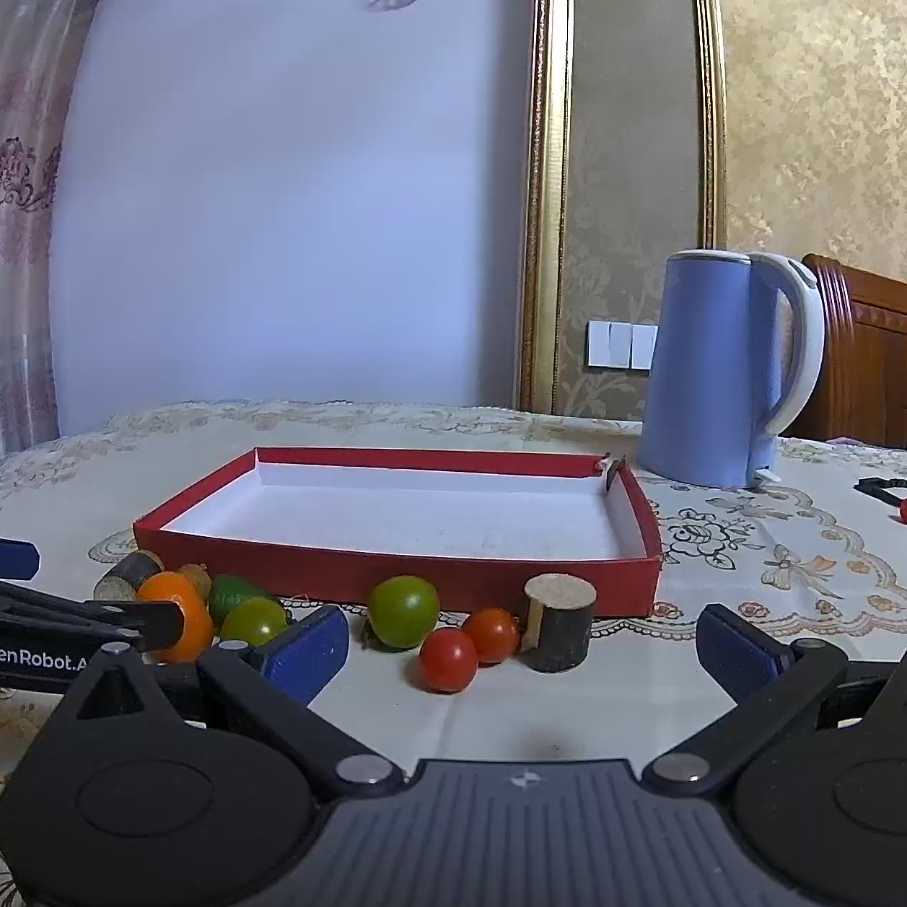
Would you mind estimating how wide the green fruit at pixel (403, 610) is?
=> About 3.4 cm
Of the red tomato at pixel (447, 656) and the blue kettle at pixel (719, 405), which has the smaller depth?
=> The red tomato
